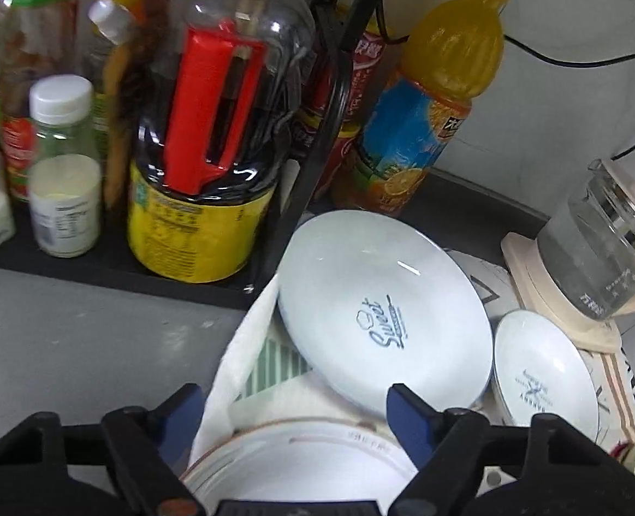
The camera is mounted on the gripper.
Depth check: is the surface at (456, 72) in front of the surface at (275, 413) from the camera's point of view? Yes or no?
No.
How far off is the surface at (611, 324) from whoever took this picture?
~480 mm.
From the camera, how far is the gold-rimmed plate seen at (296, 468)?
~223 mm.
I'd like the distance from the camera to the surface at (556, 31).
~332 mm.
Is the surface at (373, 404) set back farther from the camera than the surface at (508, 362)? Yes or no?
No.
I want to know how far the surface at (449, 384) is from the camera.
~312 mm.
